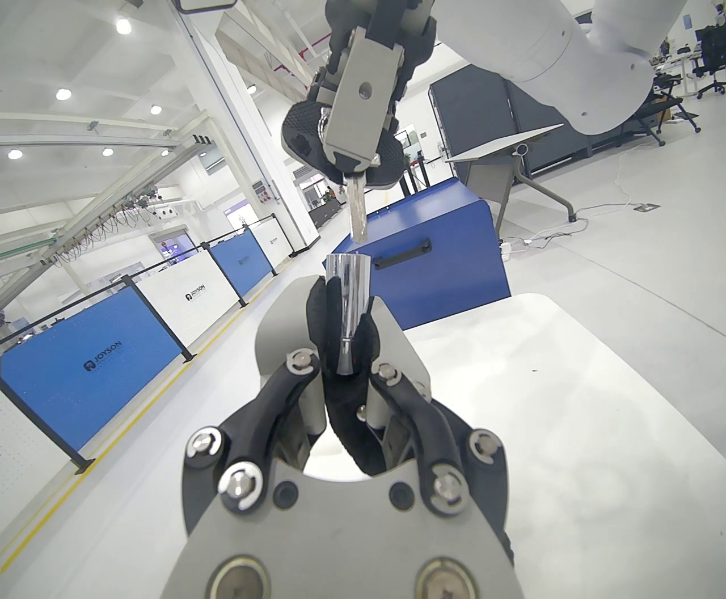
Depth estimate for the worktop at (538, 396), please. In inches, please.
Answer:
The camera is 14.1 in from the worktop at (538, 396).
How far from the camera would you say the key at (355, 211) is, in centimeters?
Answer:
That's 12.1 cm.
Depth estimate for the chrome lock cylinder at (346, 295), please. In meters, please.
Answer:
The depth is 0.117 m.
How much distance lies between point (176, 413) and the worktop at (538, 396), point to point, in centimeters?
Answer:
Estimated: 260.7 cm.
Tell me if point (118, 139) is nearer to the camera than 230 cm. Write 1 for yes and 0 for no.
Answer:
0
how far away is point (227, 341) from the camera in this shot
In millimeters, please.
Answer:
3265 mm, roughly.
